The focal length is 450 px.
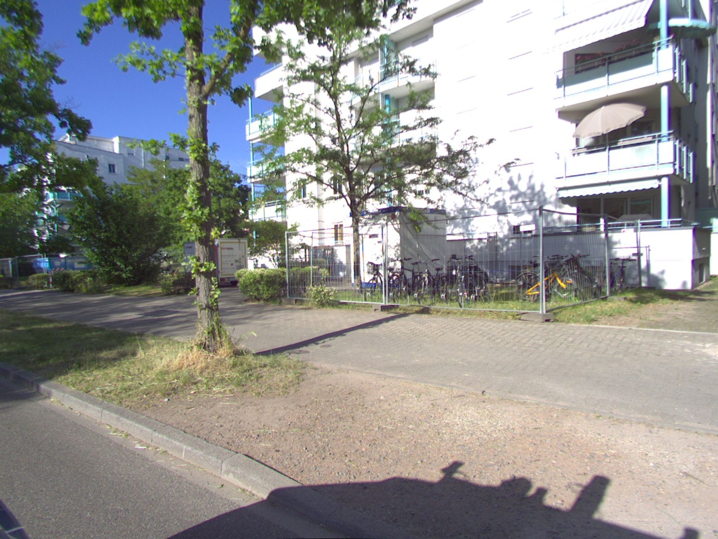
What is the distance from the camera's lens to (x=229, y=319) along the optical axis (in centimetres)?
1010

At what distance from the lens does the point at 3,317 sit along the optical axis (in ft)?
40.2

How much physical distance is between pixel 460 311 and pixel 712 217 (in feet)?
67.0

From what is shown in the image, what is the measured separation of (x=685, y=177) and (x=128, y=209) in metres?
22.3

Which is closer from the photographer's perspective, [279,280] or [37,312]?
[279,280]

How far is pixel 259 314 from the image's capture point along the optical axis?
10551mm

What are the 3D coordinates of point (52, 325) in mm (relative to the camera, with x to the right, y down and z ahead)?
(-7393, 1324, 10369)

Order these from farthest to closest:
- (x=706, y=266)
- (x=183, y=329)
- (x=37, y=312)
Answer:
(x=706, y=266)
(x=37, y=312)
(x=183, y=329)

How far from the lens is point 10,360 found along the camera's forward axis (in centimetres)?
684

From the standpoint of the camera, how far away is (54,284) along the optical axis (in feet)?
81.4

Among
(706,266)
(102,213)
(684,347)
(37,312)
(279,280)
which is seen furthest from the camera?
(102,213)

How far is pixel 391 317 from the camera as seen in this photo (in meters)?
9.16

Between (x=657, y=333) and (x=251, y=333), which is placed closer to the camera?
(x=657, y=333)

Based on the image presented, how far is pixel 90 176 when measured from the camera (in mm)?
15745

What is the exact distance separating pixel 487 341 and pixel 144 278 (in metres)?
19.6

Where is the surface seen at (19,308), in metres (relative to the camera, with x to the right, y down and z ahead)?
(-12.35, 1.37, 15.58)

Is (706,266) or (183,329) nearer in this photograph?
(183,329)

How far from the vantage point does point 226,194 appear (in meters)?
41.6

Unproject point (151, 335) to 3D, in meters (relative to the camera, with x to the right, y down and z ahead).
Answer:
(-4.03, 1.25, 8.48)

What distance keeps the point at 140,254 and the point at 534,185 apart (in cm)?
1744

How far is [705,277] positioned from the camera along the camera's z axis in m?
15.7

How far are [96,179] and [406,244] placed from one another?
12.4m

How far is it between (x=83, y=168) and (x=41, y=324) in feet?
22.2
